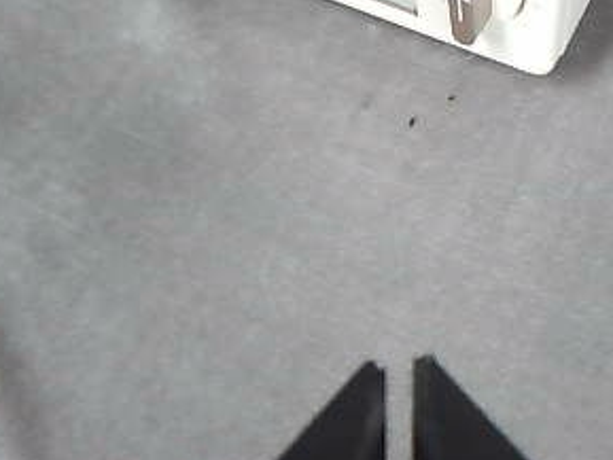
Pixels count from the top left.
I want to know how far point <541, 240> is from the camera. Roughly is fine. I'd estimate 407 mm.
Point <56, 299> to point <588, 246>, how far? Roughly is fine. About 232 mm, straight-line.
Point <234, 435> from point <541, 240>, distance? Roughly is fine. roughly 152 mm
camera to point <234, 435> distance pls
Roughly is fine. About 396 mm.
Distance, point <30, 227> to point <550, 179>? Roughly is fine. I get 235 mm.
Depth of point <588, 246> from the viewer? Roughly is fine. Roughly 402 mm.
i need the depth for point <431, 130>
Roughly is fine. It's 437 mm away.
